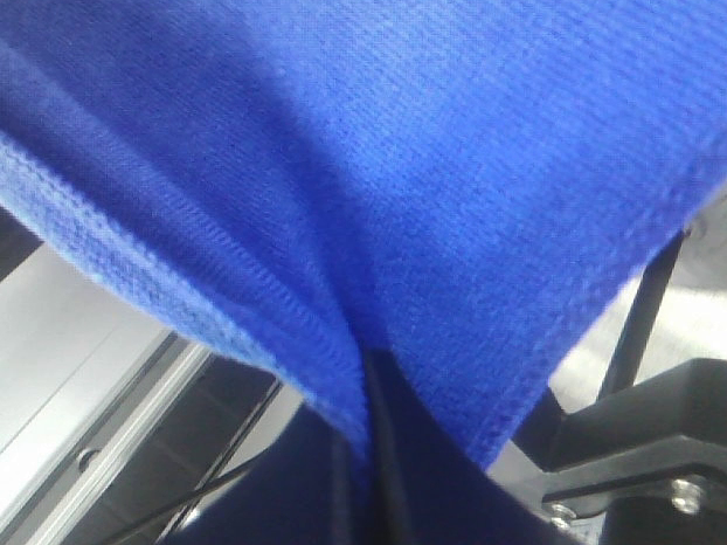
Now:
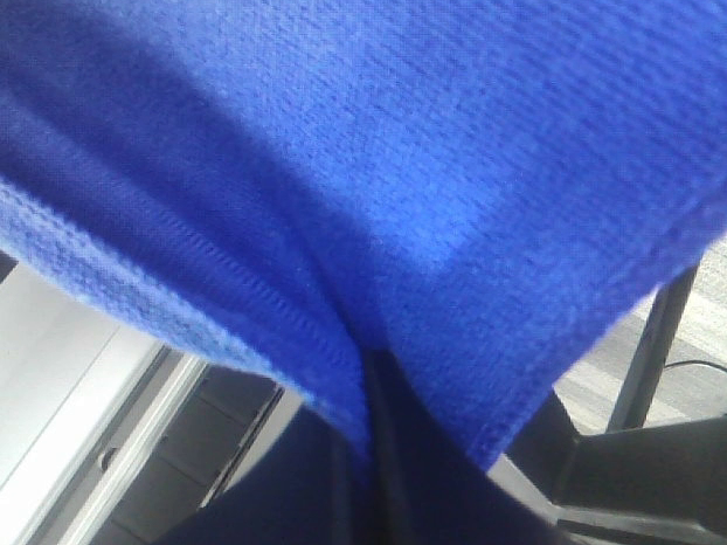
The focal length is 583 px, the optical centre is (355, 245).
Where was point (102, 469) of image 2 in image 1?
[80, 469]
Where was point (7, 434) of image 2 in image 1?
[0, 413]
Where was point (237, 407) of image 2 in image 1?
[230, 407]
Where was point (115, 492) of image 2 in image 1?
[96, 489]
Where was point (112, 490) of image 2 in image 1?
[93, 486]
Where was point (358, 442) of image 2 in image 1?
on the gripper
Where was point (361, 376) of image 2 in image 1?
on the gripper
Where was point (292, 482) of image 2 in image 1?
on the gripper
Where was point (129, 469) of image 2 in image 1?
[113, 465]
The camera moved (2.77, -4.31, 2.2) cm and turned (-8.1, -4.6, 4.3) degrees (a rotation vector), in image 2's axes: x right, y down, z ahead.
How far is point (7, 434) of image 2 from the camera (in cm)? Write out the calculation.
Same point in image 1: (0, 413)
Lens distortion: small
Without the rotation = (0, 413) rotated by (8.1, 4.6, -4.3) degrees = (81, 344)
Disparity in y = 344 - 434 = -90 px
Pixels from centre = 344 - 245 = 99 px
Depth = (focal length × move down - pixels from centre × move ahead) / disparity = (583 × (-4.31) - 99 × 2.2) / (-90) = (-2512.73 - 217.8) / (-90) = -2730.53 / (-90) = 30.3 cm
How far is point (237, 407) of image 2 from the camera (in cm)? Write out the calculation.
Same point in image 1: (230, 407)
Lens distortion: small
Without the rotation = (230, 407) rotated by (8.1, 4.6, -4.3) degrees = (290, 326)
Disparity in y = 326 - 407 = -81 px
Pixels from centre = 326 - 245 = 81 px
Depth = (focal length × move down - pixels from centre × move ahead) / disparity = (583 × (-4.31) - 81 × 2.2) / (-81) = (-2512.73 - 178.2) / (-81) = -2690.93 / (-81) = 33.2 cm
